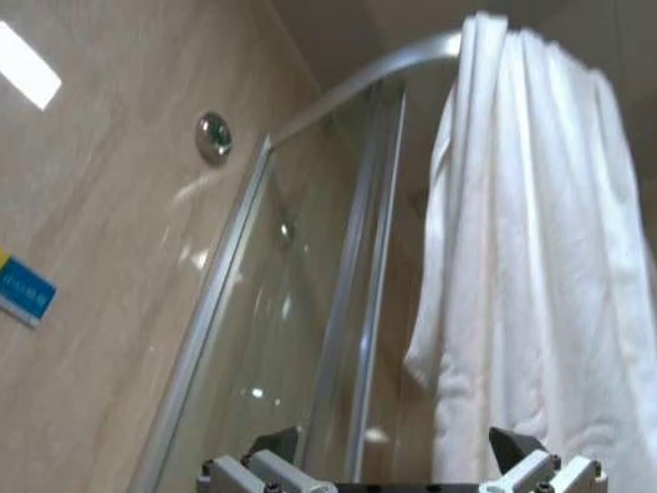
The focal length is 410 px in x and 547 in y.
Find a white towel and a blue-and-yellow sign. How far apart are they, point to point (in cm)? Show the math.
White towel: at (534, 341), depth ≈ 45.8 cm
Blue-and-yellow sign: at (3, 279), depth ≈ 62.5 cm
Offset across the image ≈ 76.1 cm
Depth offset = 62.5 - 45.8 = 16.7 cm
Total distance = √(offset across the image² + depth offset²) = √(76.1² + 16.7²) = 77.9 cm
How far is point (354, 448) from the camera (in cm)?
54.0
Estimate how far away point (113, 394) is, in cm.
72.7
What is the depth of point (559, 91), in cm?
77.7
